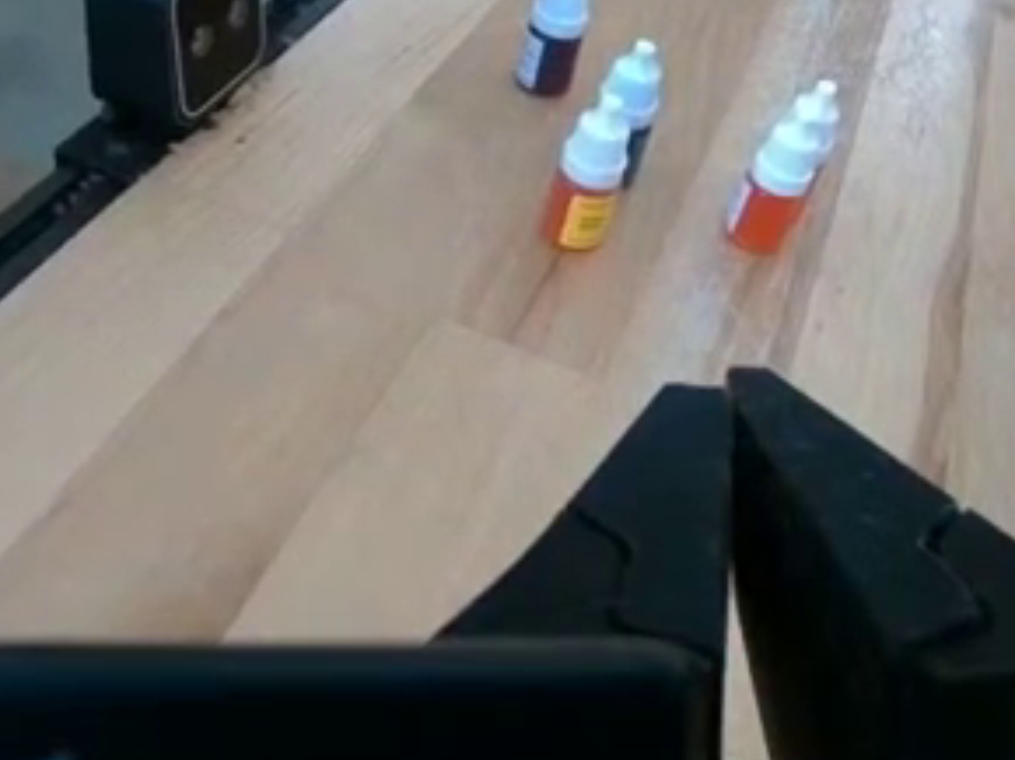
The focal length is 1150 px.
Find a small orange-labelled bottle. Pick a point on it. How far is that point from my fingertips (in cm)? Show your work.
Where the fingertips would meet: at (729, 416), depth ≈ 10.9 cm
Small orange-labelled bottle: at (785, 173), depth ≈ 33.3 cm
Forward = object depth − fingertip depth = 33.3 − 10.9 = 22.4 cm
Right of the fingertips ≈ 3.8 cm
Down from the fingertips ≈ -3.2 cm
Total distance = √(forward² + right² + down²) = √(22.4² + 3.8² + (-3.2)²) = 22.9 cm
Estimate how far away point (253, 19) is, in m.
0.33
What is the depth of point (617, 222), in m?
0.34
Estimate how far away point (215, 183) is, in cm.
31.5
